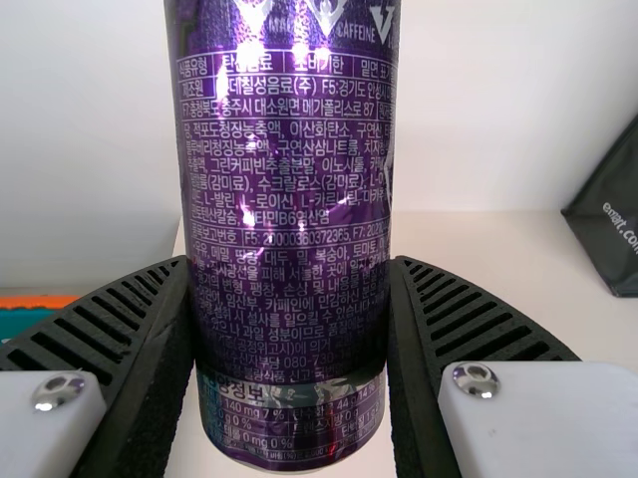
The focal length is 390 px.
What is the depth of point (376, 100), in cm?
8.9
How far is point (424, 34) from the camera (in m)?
0.324
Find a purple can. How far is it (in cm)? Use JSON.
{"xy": [284, 92], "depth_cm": 8.0}
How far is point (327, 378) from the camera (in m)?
0.096
